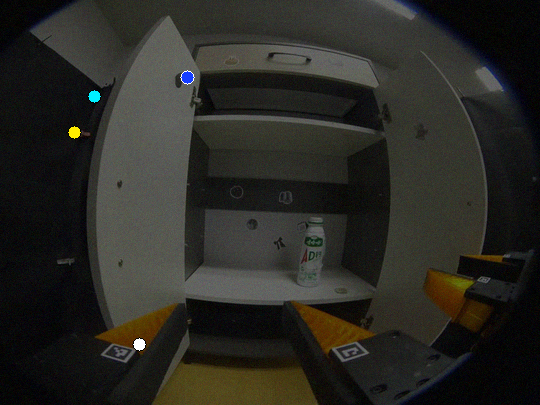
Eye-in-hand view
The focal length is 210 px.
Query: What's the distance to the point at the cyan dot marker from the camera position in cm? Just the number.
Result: 65.9
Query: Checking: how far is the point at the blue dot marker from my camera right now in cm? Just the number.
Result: 33.0
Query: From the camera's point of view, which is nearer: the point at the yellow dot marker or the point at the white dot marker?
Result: point at the white dot marker
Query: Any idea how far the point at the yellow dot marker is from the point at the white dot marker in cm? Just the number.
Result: 112.6
